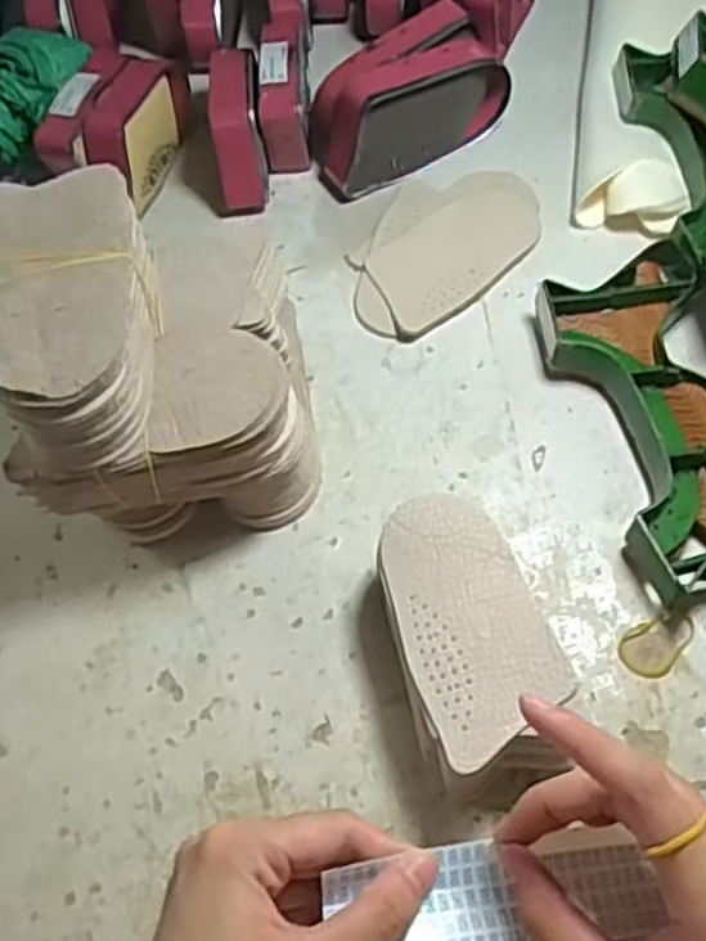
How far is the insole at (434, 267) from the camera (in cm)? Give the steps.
Edge pixels: (358, 319), (521, 177)
Real size ≈ 16.1 cm
Size in pixels = √((521 - 358)² + (319 - 177)²) = 216 px
Focal length ≈ 930 px
Depth = focal length × real size / size in pixels = 930 × 16.1 / 216 = 69.3 cm
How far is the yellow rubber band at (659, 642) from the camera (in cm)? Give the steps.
Edge pixels: (617, 642), (690, 641)
Real size ≈ 4.3 cm
Size in pixels = √((690 - 617)² + (642 - 641)²) = 73 px
Depth = focal length × real size / size in pixels = 930 × 4.3 / 73 = 54.8 cm
